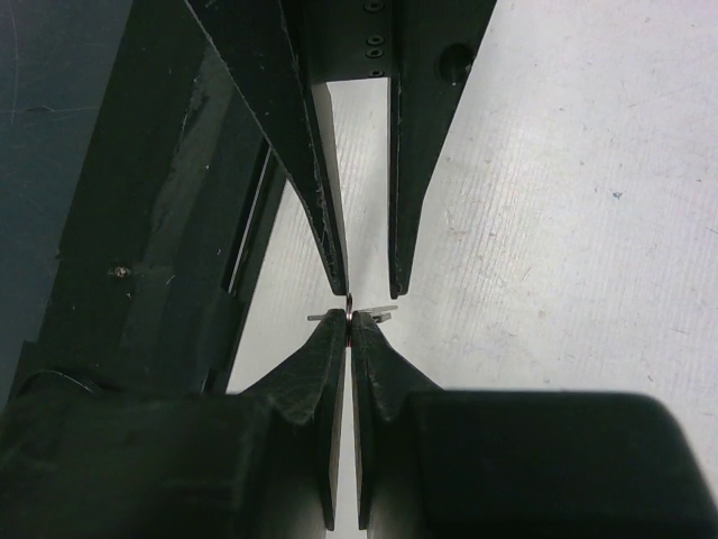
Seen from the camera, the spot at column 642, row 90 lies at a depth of two hundred ninety-five millimetres.
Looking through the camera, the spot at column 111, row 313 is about three hundred twenty-three millimetres away.
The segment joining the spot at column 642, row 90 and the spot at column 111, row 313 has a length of four hundred five millimetres.
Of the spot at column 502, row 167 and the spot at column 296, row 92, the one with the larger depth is the spot at column 502, row 167.
